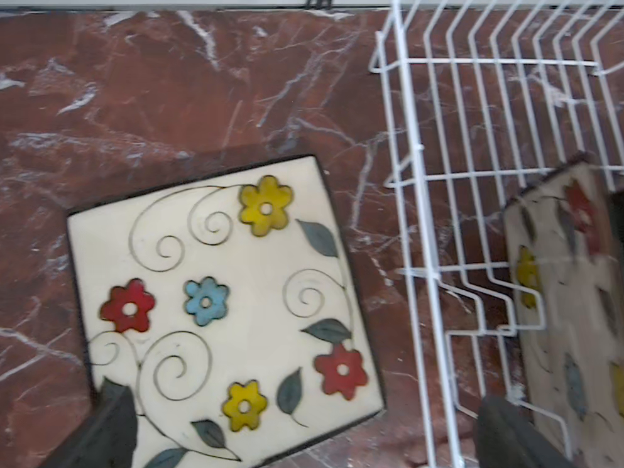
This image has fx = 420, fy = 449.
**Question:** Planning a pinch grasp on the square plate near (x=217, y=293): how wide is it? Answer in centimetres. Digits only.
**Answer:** 20.8

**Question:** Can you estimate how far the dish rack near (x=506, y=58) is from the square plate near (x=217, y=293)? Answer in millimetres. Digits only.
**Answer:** 382

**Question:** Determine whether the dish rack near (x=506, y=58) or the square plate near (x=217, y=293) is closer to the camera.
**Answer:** square plate

